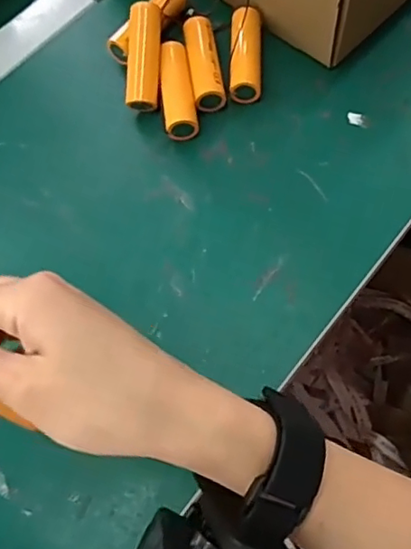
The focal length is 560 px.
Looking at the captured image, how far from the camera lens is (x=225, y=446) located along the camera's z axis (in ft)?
0.701

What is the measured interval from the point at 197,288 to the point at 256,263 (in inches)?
1.55

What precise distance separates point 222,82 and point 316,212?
4.53 inches

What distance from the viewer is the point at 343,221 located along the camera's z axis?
35.2 cm

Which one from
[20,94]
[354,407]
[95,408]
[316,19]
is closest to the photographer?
[95,408]

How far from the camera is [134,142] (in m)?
0.388

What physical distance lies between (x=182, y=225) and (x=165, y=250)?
20 millimetres

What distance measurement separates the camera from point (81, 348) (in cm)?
20.7

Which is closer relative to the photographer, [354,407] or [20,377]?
[20,377]

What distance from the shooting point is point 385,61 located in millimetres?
401

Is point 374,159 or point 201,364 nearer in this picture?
point 201,364

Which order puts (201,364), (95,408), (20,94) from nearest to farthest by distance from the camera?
(95,408) < (201,364) < (20,94)

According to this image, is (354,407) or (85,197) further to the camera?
(354,407)

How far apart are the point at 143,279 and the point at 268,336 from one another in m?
0.084

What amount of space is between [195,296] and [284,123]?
0.139 m

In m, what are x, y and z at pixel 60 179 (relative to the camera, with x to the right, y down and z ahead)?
(-0.097, -0.064, 0.380)

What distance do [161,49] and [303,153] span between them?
0.126 meters

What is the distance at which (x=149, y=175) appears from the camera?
1.239 ft

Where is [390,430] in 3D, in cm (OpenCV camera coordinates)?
(27.1, 22.7, 82.2)

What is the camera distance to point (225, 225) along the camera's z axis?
35.8 centimetres

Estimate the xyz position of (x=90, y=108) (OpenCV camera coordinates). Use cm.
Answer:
(-8.2, -11.8, 40.0)

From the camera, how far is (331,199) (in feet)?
1.176

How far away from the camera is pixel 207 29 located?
0.403 metres
